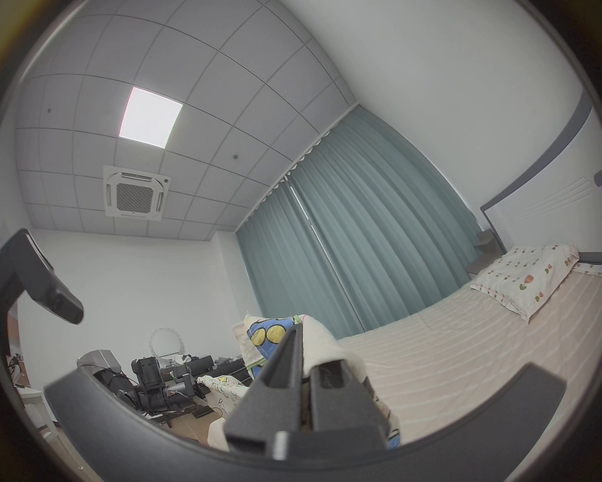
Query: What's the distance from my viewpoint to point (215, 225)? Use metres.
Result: 2.92 meters.
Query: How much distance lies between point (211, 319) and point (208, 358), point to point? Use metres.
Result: 0.76 meters.
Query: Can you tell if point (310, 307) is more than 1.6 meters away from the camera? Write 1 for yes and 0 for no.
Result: 1
